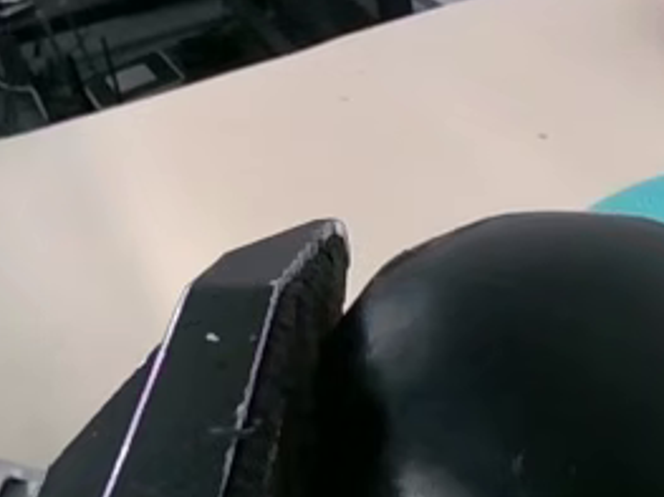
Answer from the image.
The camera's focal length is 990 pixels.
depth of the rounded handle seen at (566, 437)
70 mm
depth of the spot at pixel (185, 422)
68 mm
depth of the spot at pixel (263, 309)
77 mm
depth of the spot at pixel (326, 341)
90 mm
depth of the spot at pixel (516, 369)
74 mm
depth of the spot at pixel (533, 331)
76 mm
